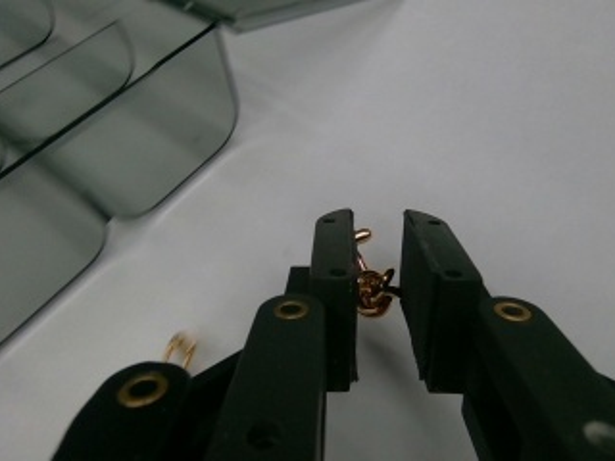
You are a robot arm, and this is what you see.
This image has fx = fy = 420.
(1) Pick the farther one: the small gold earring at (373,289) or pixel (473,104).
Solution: It would be pixel (473,104).
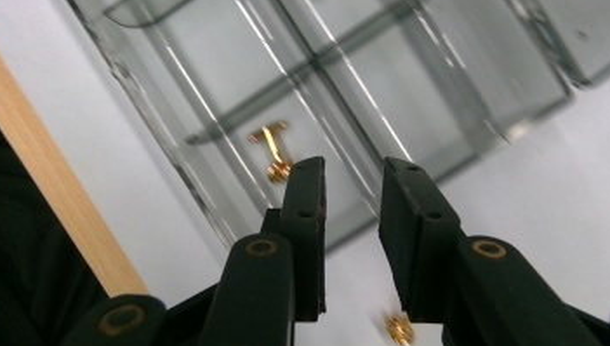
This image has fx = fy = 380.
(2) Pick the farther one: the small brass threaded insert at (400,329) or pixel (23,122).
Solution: It would be pixel (23,122).
